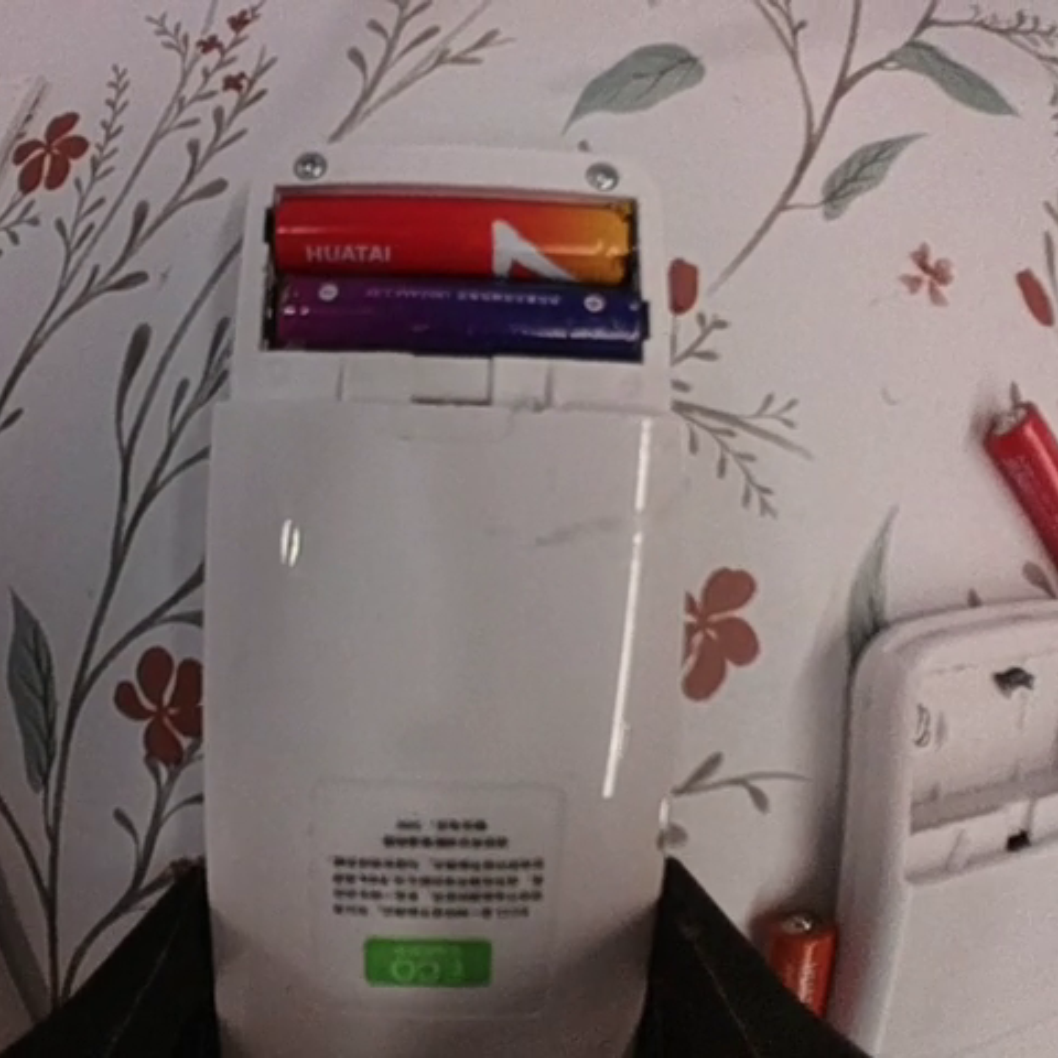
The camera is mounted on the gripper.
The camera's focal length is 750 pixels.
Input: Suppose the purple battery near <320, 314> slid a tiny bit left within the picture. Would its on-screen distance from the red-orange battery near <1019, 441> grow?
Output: Yes.
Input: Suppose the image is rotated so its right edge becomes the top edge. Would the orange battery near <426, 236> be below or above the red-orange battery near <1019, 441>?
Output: Below.
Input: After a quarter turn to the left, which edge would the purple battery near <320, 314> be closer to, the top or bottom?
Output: Bottom.
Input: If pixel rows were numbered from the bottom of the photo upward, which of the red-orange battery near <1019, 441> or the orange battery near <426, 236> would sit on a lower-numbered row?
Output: The red-orange battery.
